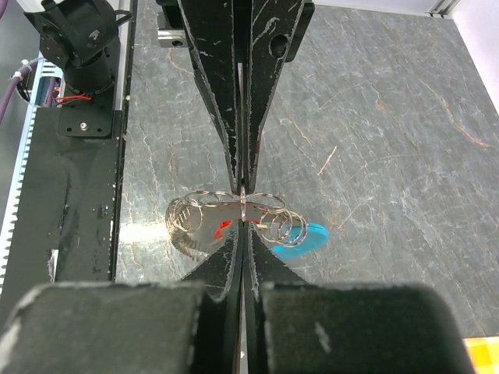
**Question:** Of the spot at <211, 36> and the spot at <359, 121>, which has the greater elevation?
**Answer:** The spot at <211, 36>.

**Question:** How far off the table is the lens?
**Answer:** 40.6 centimeters.

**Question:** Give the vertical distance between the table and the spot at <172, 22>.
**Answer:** 28.7 centimeters.

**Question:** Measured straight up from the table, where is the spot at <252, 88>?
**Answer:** 30.4 centimeters.

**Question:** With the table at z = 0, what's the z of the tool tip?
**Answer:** 26.3 centimeters.

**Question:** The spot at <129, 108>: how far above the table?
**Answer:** 0.0 centimeters.

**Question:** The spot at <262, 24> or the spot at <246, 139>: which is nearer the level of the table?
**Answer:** The spot at <246, 139>.

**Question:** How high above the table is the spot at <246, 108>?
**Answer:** 29.4 centimeters.

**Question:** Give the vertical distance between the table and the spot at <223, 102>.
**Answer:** 29.7 centimeters.

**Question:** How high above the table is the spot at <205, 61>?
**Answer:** 31.2 centimeters.

